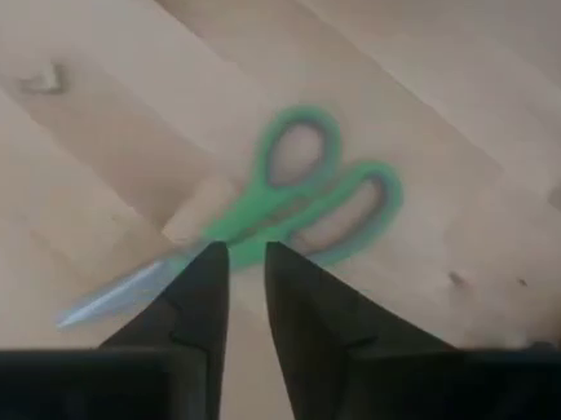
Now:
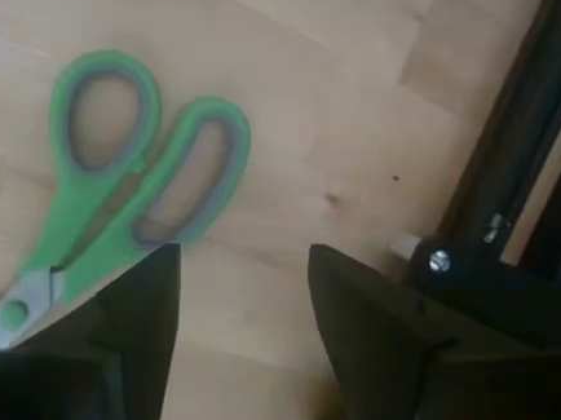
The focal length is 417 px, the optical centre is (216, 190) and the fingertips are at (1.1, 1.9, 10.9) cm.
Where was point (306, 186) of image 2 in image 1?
[435, 259]
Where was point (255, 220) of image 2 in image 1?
[383, 269]
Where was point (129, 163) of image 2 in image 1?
[302, 189]
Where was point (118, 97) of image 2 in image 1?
[309, 141]
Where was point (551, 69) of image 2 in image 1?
out of view
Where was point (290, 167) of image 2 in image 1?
[426, 237]
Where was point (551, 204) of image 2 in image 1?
out of view
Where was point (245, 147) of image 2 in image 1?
[395, 208]
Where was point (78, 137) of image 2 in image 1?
[272, 160]
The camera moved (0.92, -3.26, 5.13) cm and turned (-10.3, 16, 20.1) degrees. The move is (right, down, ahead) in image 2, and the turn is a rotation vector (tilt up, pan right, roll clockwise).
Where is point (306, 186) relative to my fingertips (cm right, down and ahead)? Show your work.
In image 1: (435, 259)
Lens distortion: small
Corrected for the turn = (435, 259) rotated by (10.3, -16, -20.1) degrees = (301, 129)
Shift in y = 129 - 186 = -57 px
Pixels from centre = 129 - 190 = -61 px
Depth = (focal length * move down - pixels from centre * move ahead) / shift = (417 * (-3.26) - (-61) * 5.13) / (-57) = (-1359.42 - (-312.93)) / (-57) = -1046.49 / (-57) = 18.4 cm
Right of the camera = (x - centre x) * depth / focal length = (306 - 216) * 18.4 / 417 = 4.0 cm
Down from the camera = (y - centre y) * depth / focal length = (186 - 190) * 18.4 / 417 = -0.2 cm
From the fingertips = (right, down, depth) - fingertips = (4.0, -0.2, 18.4) - (1.1, 1.9, 10.9) = (2.9, -2.1, 7.5) cm
Between the fingers? no
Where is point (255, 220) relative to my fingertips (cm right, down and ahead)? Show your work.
In image 1: (383, 269)
Lens distortion: small
Corrected for the turn = (383, 269) rotated by (10.3, -16, -20.1) degrees = (263, 154)
Shift in y = 154 - 220 = -66 px
Pixels from centre = 154 - 190 = -36 px
Depth = (focal length * move down - pixels from centre * move ahead) / shift = (417 * (-3.26) - (-36) * 5.13) / (-66) = (-1359.42 - (-184.68)) / (-66) = -1174.74 / (-66) = 17.8 cm
Right of the camera = (x - centre x) * depth / focal length = (255 - 216) * 17.8 / 417 = 1.7 cm
Down from the camera = (y - centre y) * depth / focal length = (220 - 190) * 17.8 / 417 = 1.3 cm
From the fingertips = (right, down, depth) - fingertips = (1.7, 1.3, 17.8) - (1.1, 1.9, 10.9) = (0.6, -0.6, 6.9) cm
Between the fingers? no
